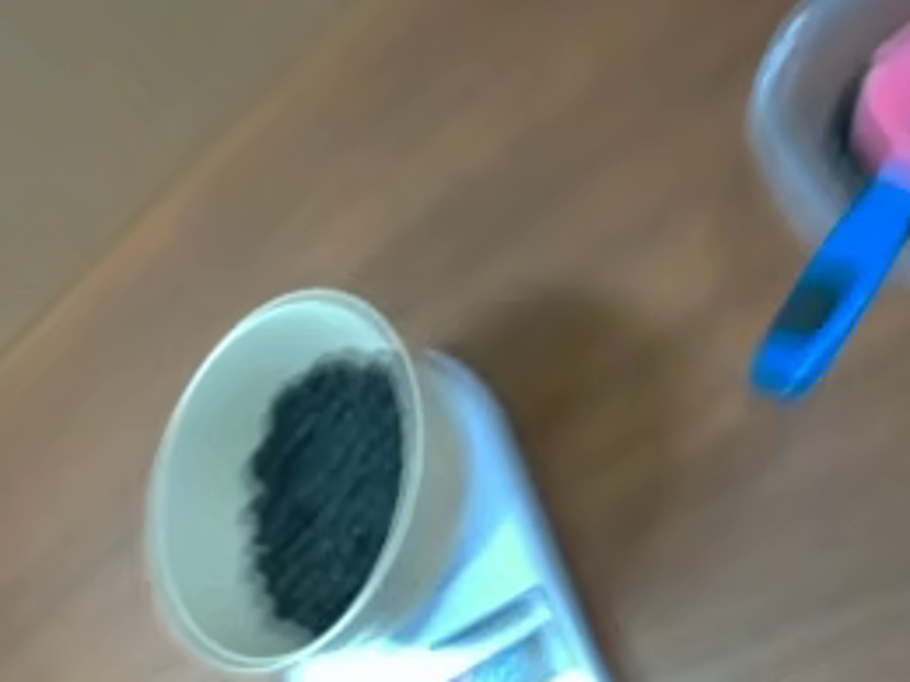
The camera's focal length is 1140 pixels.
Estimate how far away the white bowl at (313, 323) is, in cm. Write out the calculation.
True size ≈ 16.7 cm
Opposite edges: (306, 292), (306, 655)
Size in pixels = 655 - 292 = 363 px
Depth = focal length * true size / size in pixels = 1140 * 16.7 / 363 = 52.4 cm
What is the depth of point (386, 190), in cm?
65.8
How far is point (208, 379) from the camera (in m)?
0.57
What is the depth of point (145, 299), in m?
0.81
